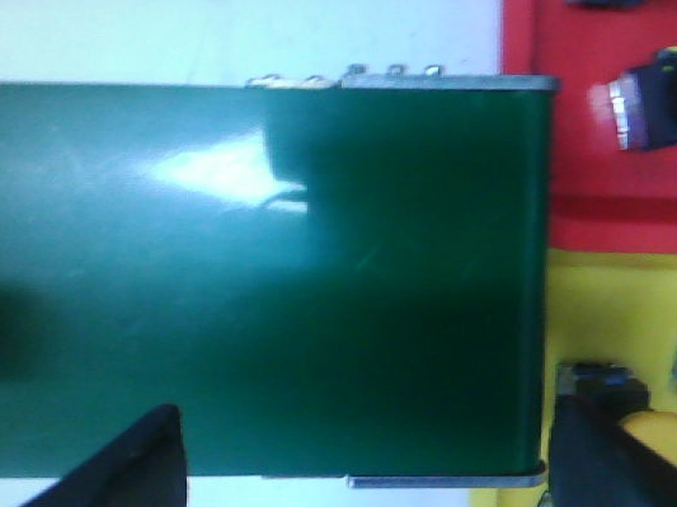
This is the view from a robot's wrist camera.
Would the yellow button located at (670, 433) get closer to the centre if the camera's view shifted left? no
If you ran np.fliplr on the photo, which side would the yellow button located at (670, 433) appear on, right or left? left
